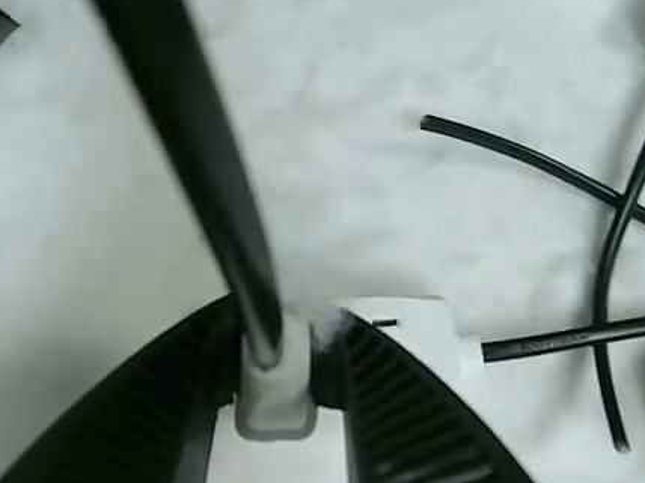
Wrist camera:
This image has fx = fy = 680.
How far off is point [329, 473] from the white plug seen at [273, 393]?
approx. 5.5 centimeters
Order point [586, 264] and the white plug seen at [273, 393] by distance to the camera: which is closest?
the white plug seen at [273, 393]
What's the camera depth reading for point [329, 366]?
approx. 12.3 centimeters
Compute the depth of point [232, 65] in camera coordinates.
approx. 20.3 centimeters
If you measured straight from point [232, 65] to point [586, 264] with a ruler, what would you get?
approx. 11.8 centimeters
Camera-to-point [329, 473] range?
approx. 16.6 centimeters
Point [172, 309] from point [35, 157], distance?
approx. 5.8 centimeters
